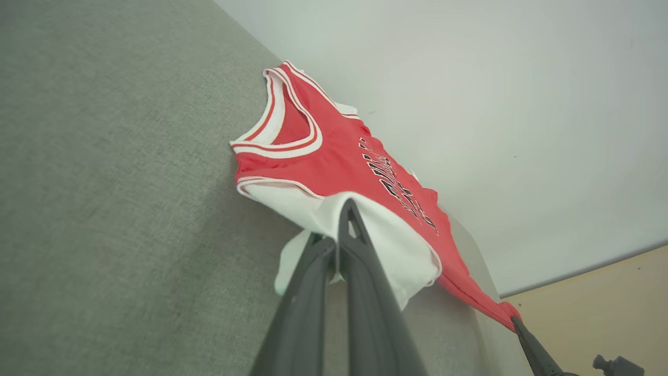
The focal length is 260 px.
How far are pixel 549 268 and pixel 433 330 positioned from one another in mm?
1204

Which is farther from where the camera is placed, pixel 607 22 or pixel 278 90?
pixel 607 22

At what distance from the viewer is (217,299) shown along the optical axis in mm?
156

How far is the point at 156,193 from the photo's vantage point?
0.508 feet

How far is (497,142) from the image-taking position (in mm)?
668

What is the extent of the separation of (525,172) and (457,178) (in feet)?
0.658

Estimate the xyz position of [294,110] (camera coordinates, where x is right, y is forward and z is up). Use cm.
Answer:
(-4.7, 29.6, 10.5)

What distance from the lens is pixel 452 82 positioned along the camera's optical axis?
22.13 inches

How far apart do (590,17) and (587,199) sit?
614 millimetres

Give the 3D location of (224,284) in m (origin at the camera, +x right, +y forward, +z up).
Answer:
(-0.071, 0.162, -0.055)

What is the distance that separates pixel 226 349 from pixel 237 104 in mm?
207

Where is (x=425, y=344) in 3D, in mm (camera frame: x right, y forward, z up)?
(103, 283, -165)

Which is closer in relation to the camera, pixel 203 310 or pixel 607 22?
pixel 203 310

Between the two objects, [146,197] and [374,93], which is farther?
[374,93]

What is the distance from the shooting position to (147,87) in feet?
0.592

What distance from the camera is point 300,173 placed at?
0.220 m

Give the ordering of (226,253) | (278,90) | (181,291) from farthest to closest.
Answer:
(278,90), (226,253), (181,291)

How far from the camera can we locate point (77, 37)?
15.9cm

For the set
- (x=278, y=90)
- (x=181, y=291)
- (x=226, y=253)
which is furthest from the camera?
(x=278, y=90)

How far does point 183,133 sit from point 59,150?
0.071m

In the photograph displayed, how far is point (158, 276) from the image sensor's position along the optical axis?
13.9cm

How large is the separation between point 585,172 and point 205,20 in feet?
3.356

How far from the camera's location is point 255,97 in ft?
0.882
